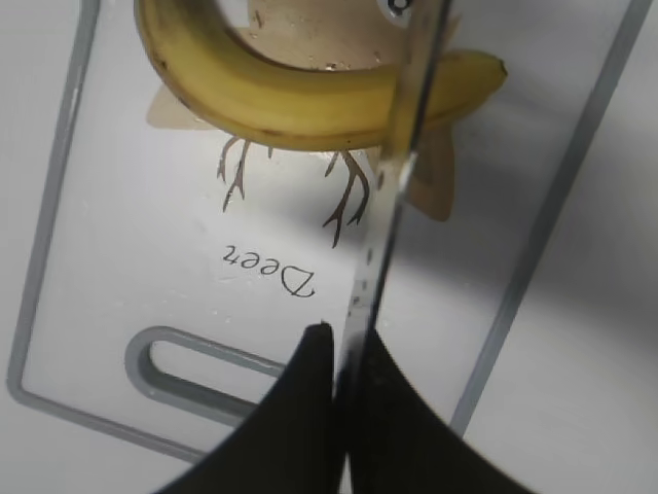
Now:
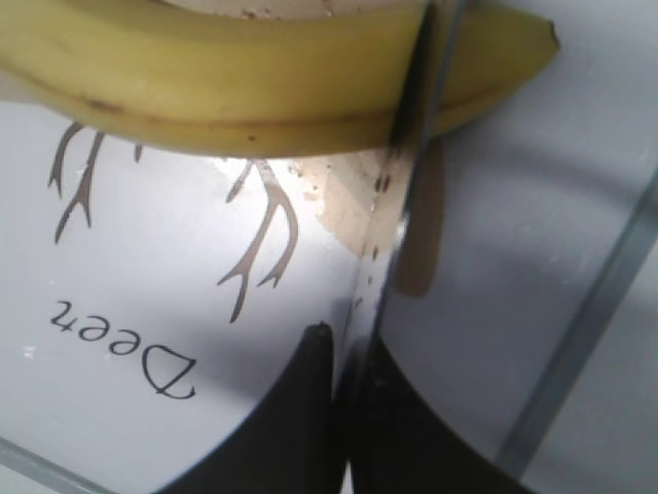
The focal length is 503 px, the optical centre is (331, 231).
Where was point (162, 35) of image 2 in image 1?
[299, 92]
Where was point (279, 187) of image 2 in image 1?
[356, 165]
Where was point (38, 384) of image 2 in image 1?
[218, 297]
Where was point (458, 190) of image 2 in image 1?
[462, 155]
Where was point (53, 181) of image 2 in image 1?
[220, 174]
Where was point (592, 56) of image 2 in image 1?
[534, 68]
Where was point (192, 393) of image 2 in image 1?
[313, 292]
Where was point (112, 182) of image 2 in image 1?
[256, 171]
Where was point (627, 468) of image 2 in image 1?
[580, 312]
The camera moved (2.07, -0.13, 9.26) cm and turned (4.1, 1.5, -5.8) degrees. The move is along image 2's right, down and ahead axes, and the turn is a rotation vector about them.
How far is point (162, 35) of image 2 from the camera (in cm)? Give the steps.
In image 1: (299, 92)
Lens distortion: small
Corrected for the turn = (299, 92) rotated by (-4.1, -1.5, 5.8) degrees = (299, 127)
Parallax in x = 299 - 162 = 137 px
Pixels from centre = 299 - 331 = -32 px
Depth = (focal length × move right - pixels from centre × move ahead) / parallax = (503 × 2.07 - (-32) × 9.26) / 137 = (1041.21 - (-296.32)) / 137 = 1337.53 / 137 = 9.8 cm
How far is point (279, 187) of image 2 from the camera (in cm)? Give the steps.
In image 1: (356, 165)
Lens distortion: small
Corrected for the turn = (356, 165) rotated by (-4.1, -1.5, 5.8) degrees = (347, 203)
Parallax in x = 347 - 279 = 68 px
Pixels from centre = 347 - 331 = 16 px
Depth = (focal length × move right - pixels from centre × move ahead) / parallax = (503 × 2.07 - 16 × 9.26) / 68 = (1041.21 - 148.16) / 68 = 893.05 / 68 = 13.1 cm
